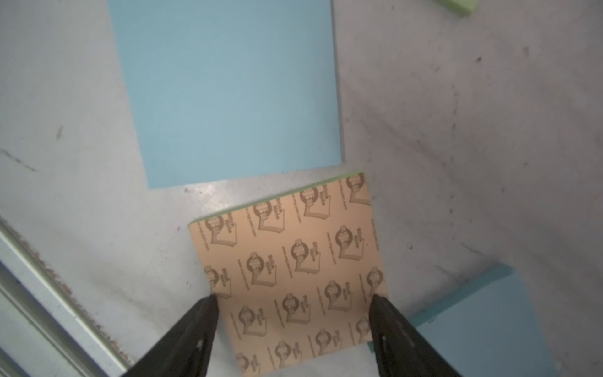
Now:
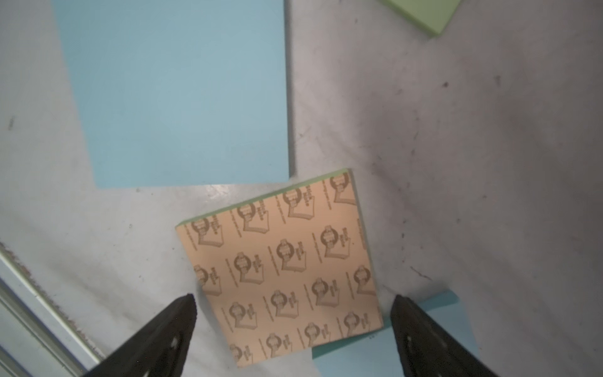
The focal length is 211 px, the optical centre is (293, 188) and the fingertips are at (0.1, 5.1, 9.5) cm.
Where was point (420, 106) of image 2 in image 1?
[457, 81]
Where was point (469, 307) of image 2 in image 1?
[525, 280]
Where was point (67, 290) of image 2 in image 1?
[109, 306]
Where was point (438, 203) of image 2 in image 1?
[483, 174]
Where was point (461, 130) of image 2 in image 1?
[497, 101]
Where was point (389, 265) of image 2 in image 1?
[440, 243]
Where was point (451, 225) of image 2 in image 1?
[496, 196]
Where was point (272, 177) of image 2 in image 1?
[323, 162]
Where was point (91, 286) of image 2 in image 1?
[136, 300]
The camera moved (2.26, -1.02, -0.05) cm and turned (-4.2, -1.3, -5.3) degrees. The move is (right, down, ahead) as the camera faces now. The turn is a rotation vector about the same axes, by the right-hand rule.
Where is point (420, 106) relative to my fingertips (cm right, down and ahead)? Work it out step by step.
Match in image 1: (457, 81)
Lens distortion: small
Corrected for the turn = (457, 81) rotated by (4.2, 1.3, 5.3) degrees = (482, 76)
Disparity in x = 482 − 420 = 62 px
Pixels from centre = 482 − 293 = 189 px
Depth = (focal length × move right − pixels from centre × move ahead) / disparity = (211 × 2.26 − 189 × (-0.05)) / 62 = (476.86 − (-9.45)) / 62 = 486.31 / 62 = 7.8 cm
Right of the camera = (x − centre x) × depth / focal length = (420 − 293) × 7.8 / 211 = 4.7 cm
Down from the camera = (y − centre y) × depth / focal length = (106 − 188) × 7.8 / 211 = -3.0 cm
Offset = (right, down, depth) − fingertips = (4.7, -3.0, 7.8) − (0.1, 5.1, 9.5) = (4.6, -8.1, -1.7) cm
Would closing now pinch that exact spot? no
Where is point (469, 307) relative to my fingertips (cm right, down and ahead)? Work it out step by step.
Match in image 1: (525, 280)
Lens distortion: small
Corrected for the turn = (525, 280) rotated by (4.2, 1.3, 5.3) degrees = (519, 285)
Disparity in x = 519 − 469 = 50 px
Pixels from centre = 519 − 293 = 226 px
Depth = (focal length × move right − pixels from centre × move ahead) / disparity = (211 × 2.26 − 226 × (-0.05)) / 50 = (476.86 − (-11.3)) / 50 = 488.16 / 50 = 9.8 cm
Right of the camera ≈ 8.2 cm
Down from the camera ≈ 5.1 cm
Offset = (right, down, depth) − fingertips = (8.2, 5.1, 9.8) − (0.1, 5.1, 9.5) = (8.1, 0.0, 0.3) cm
Would closing now pinch that exact spot? no
